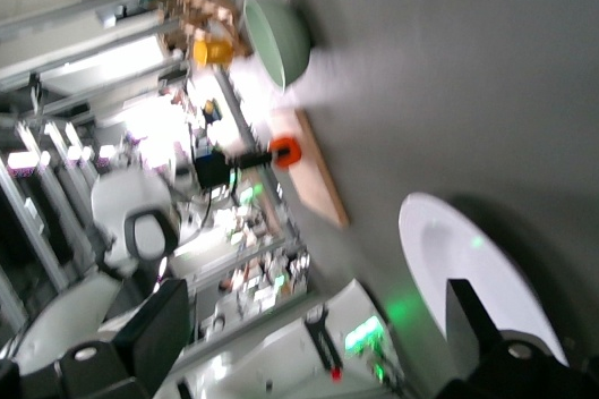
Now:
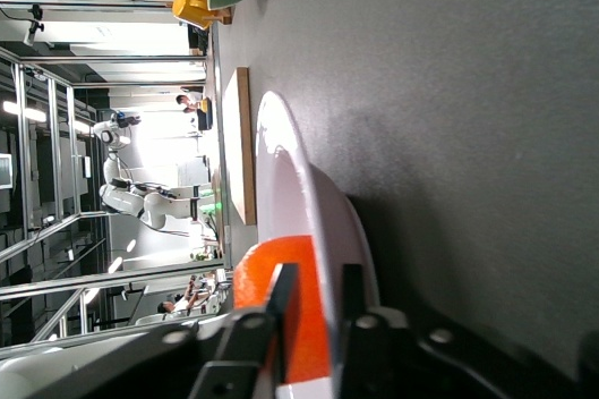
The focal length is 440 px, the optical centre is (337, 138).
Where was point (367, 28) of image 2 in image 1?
[481, 158]
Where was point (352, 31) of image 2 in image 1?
[465, 153]
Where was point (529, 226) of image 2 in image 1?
out of view
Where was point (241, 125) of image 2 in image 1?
[313, 153]
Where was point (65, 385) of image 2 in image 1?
on the gripper
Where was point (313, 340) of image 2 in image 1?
hidden
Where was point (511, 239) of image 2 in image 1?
out of view
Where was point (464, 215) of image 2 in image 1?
[583, 268]
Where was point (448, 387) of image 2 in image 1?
on the gripper
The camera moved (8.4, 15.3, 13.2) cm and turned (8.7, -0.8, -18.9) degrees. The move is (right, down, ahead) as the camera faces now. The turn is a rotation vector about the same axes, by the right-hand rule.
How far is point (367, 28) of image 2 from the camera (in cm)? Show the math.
Same point in image 1: (481, 158)
Lens distortion: small
With the camera's turn undone = (481, 158) rotated by (-8.7, 0.8, 18.9) degrees = (466, 274)
Parallax in y = 274 − 28 = 246 px
Pixels from centre = 274 − 138 = 136 px
Depth = (focal length × move down − pixels from centre × move ahead) / parallax = (440 × 15.3 − 136 × 13.2) / 246 = (6732 − 1795.2) / 246 = 4936.8 / 246 = 20.1 cm
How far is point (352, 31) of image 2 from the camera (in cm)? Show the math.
Same point in image 1: (465, 153)
Lens distortion: small
With the camera's turn undone = (465, 153) rotated by (-8.7, 0.8, 18.9) degrees = (452, 263)
Parallax in y = 263 − 31 = 232 px
Pixels from centre = 263 − 138 = 125 px
Depth = (focal length × move down − pixels from centre × move ahead) / parallax = (440 × 15.3 − 125 × 13.2) / 232 = (6732 − 1650) / 232 = 5082 / 232 = 21.9 cm
